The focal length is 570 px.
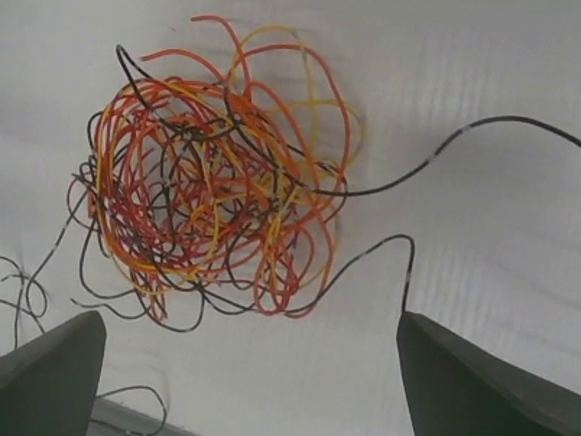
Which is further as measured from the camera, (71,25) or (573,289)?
(71,25)

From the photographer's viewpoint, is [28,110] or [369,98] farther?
[28,110]

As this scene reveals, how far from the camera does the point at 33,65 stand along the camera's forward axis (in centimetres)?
32.3

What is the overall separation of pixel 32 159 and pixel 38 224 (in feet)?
0.133

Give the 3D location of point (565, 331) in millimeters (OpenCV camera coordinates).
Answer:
(119, 49, 247)

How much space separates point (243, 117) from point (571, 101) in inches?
5.31

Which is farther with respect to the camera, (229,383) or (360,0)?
(229,383)

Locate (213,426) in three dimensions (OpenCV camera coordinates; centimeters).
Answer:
(-4.6, 12.5, 32.8)

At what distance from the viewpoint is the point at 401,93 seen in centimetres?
25.3

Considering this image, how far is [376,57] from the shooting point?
254 millimetres

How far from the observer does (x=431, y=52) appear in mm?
245

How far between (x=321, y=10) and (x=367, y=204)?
0.291ft

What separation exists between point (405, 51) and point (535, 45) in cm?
5.0

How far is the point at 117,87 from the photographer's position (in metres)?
0.305

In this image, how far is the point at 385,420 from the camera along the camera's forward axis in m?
0.290

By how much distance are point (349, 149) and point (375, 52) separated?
0.140ft

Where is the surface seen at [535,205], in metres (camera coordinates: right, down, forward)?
(0.103, -0.005, 0.243)

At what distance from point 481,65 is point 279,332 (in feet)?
0.529

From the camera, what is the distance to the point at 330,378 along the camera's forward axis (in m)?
0.297

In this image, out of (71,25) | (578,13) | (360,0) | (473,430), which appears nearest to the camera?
(473,430)

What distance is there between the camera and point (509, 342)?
25.9cm

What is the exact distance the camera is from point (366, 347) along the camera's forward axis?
28.6cm

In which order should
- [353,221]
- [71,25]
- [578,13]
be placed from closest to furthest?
[578,13]
[353,221]
[71,25]
